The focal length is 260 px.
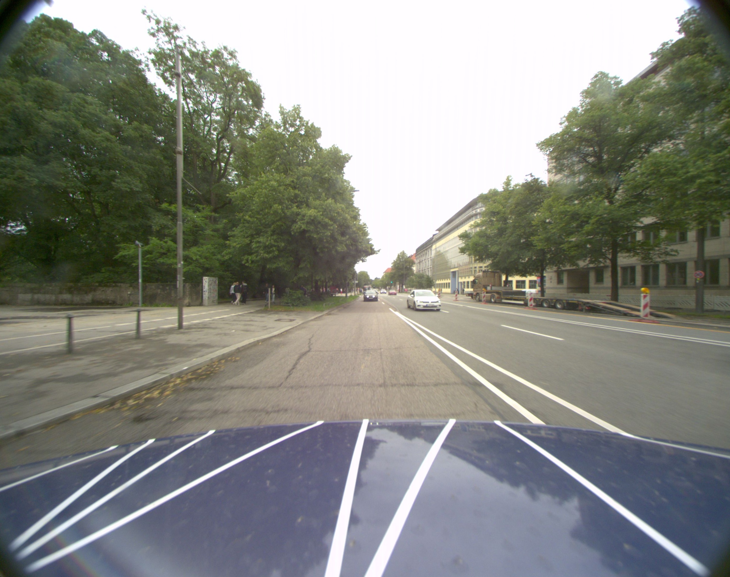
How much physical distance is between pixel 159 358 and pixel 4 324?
895cm

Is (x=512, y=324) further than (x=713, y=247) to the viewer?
No

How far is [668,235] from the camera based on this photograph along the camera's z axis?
20456 millimetres

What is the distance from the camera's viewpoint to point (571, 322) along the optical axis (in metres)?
11.0

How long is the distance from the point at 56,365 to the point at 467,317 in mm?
14211

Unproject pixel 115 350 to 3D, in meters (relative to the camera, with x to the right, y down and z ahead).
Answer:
(-6.29, 1.48, 6.42)

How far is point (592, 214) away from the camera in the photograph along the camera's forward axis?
17.7 m

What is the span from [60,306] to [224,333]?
643 inches

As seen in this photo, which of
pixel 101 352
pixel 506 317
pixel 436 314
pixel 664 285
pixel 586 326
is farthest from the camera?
pixel 664 285

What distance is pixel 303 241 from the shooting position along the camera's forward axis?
17938mm

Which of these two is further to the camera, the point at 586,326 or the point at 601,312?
the point at 601,312

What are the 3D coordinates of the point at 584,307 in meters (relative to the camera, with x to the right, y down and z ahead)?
(14.70, 1.09, 17.27)

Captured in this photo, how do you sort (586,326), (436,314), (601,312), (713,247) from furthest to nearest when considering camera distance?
1. (713,247)
2. (601,312)
3. (436,314)
4. (586,326)

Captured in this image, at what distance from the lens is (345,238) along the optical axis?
1795 centimetres

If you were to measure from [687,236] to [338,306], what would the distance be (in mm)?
29190

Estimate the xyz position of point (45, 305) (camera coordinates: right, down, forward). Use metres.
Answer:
(-20.49, 0.90, 16.36)

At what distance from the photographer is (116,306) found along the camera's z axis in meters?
16.3

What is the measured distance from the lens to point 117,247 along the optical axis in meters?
16.2

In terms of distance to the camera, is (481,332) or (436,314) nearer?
(481,332)

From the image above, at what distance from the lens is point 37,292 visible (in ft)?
53.6

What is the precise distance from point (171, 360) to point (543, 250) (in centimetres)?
3001

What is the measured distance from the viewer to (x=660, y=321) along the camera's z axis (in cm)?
1217

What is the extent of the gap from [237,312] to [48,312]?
8945mm
